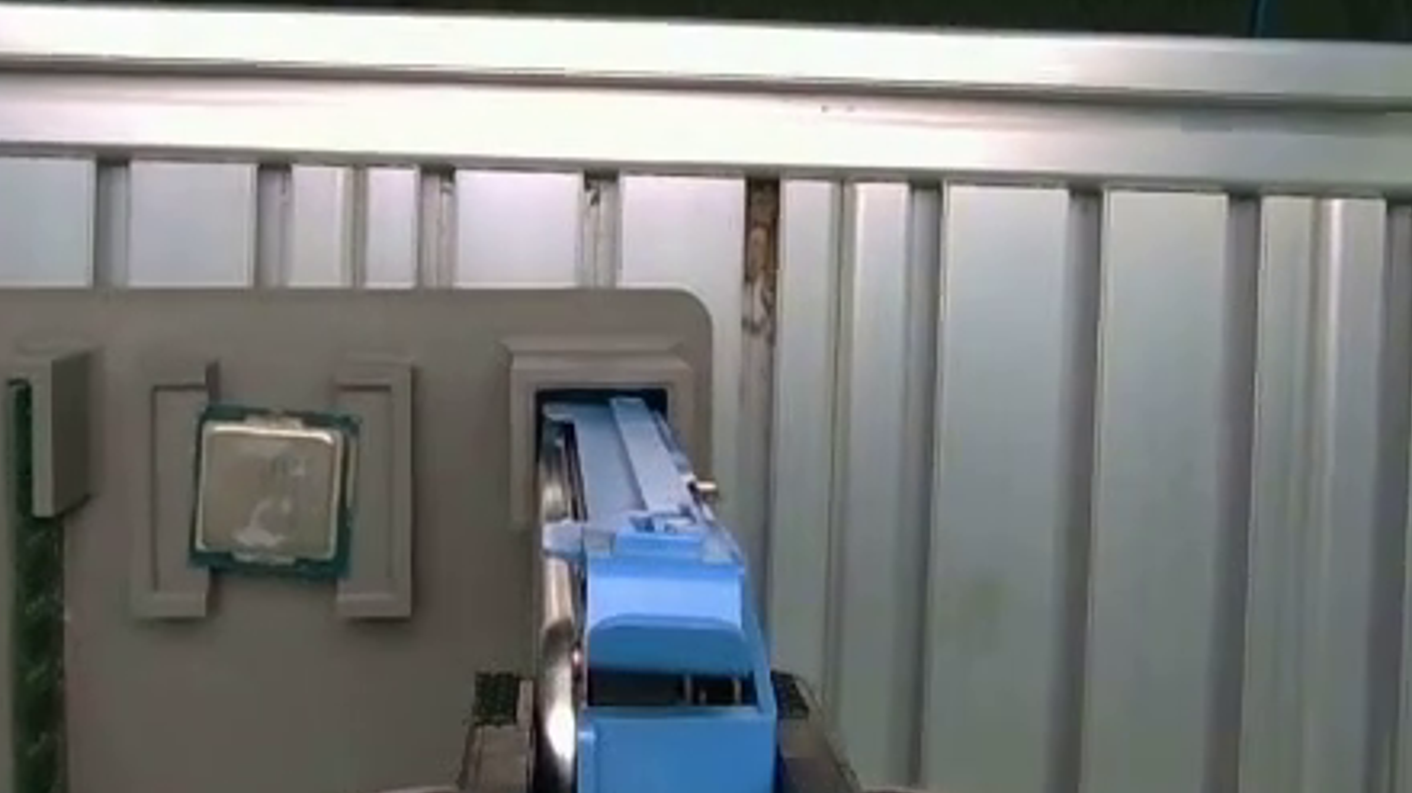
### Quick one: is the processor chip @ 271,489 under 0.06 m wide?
yes

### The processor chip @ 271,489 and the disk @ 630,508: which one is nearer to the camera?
The disk is closest.

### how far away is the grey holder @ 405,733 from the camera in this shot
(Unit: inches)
The depth is 11.9 in.

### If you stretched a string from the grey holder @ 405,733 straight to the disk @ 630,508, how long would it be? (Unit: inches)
About 6.3 in.

